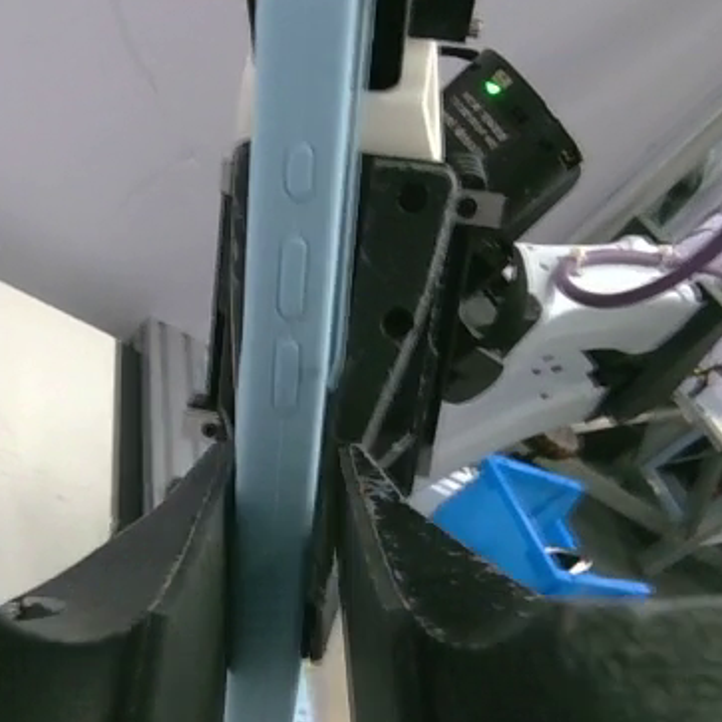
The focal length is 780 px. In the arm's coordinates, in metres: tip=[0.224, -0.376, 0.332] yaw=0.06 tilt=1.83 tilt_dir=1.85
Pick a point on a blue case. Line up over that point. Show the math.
Blue case: pixel (315, 2)
Where the gripper would land: below the picture
Error right in the picture ≈ -0.047 m
Error up in the picture ≈ -0.011 m (measured parallel to the ground, though from here the point appears above the landing spot)
Picture right, in the arm's axes = (cos(yaw), sin(yaw)) = (cos(0.06), sin(0.06)) = (0.998, 0.060)
Picture up, in the arm's axes = (-sin(yaw), cos(yaw)) = (-0.060, 0.998)
Move = error right * picture right + error up * picture up = -0.047 * (0.998, 0.060) + (-0.011) * (-0.060, 0.998) = (-0.046, -0.014) m
Target = tip + move = (0.224, -0.376) + (-0.046, -0.014) = (0.178, -0.390) m
Length of the move = sqrt((-0.046)^2 + (-0.014)^2) = 0.048 m
Lined up before the move (within 0.02 m)? 0.048 >= 0.02, so no
